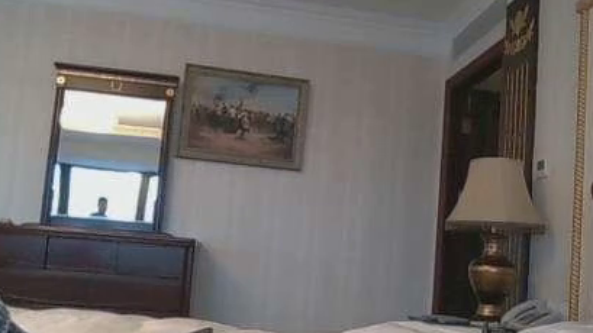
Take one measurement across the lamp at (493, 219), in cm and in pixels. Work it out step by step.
True span ≈ 58.2 cm
Endpoints: (474, 159), (514, 283)
Apparent span = √((514 − 474)² + (283 − 159)²) = 130 px
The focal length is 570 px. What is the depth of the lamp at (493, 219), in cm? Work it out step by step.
Depth = focal length × true span ÷ apparent span = 570 × 58.2 ÷ 130 = 255.2 cm
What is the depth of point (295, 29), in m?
3.794
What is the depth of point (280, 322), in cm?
363.3
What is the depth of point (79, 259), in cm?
299.3
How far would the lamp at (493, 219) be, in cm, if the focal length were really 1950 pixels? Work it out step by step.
Depth = focal length × true span ÷ apparent span = 1950 × 58.2 ÷ 130 = 873.0 cm
